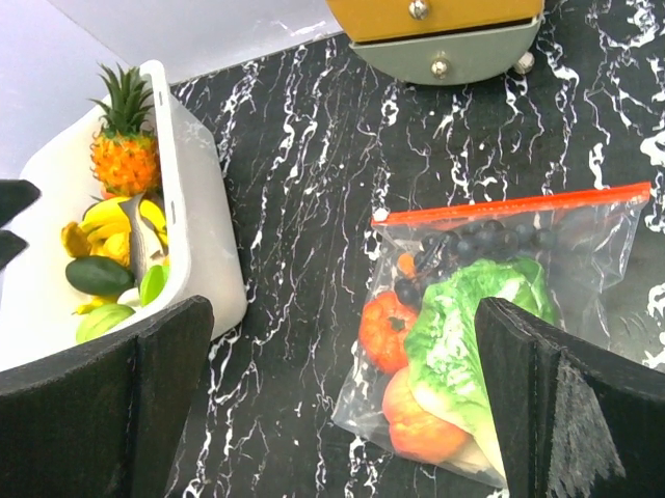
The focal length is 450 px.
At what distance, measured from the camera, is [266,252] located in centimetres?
61.9

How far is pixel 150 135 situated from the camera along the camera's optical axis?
0.704m

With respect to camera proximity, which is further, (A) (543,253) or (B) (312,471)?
(B) (312,471)

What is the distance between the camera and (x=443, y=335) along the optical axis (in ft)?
1.150

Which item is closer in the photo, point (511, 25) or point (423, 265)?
point (423, 265)

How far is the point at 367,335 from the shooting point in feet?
1.389

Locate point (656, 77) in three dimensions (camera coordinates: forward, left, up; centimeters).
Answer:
(43.0, -32.8, 17.5)

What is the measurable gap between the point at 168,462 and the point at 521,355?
0.285ft

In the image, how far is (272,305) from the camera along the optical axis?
579 mm

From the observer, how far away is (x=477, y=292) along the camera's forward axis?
347 millimetres

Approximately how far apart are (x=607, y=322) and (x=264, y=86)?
0.628 meters

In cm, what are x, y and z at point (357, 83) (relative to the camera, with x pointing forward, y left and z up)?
(65.3, -3.8, 24.0)

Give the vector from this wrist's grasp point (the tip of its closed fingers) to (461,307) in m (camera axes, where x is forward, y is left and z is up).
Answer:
(0.199, -0.099, -0.028)

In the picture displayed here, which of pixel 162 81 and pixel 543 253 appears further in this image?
pixel 162 81

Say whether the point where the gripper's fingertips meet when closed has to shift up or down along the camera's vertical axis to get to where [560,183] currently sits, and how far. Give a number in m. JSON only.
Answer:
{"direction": "up", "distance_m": 0.086}

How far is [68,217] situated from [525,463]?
32.76 inches

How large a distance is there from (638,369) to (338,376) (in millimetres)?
430

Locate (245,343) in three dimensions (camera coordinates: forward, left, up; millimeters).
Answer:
(578, 108, -120)

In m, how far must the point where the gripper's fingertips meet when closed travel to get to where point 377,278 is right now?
0.328

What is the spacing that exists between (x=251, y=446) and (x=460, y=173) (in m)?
0.392

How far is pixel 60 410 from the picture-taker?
73 millimetres

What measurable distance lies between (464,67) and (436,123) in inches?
2.94

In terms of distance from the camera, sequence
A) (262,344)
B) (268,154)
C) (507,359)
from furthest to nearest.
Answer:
(268,154), (262,344), (507,359)

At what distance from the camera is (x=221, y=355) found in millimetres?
591

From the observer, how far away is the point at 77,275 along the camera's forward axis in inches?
26.52

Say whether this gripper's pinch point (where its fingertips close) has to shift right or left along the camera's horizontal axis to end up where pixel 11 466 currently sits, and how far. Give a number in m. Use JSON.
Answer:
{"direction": "left", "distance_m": 0.048}

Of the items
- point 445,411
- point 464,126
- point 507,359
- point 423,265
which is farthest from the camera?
point 464,126
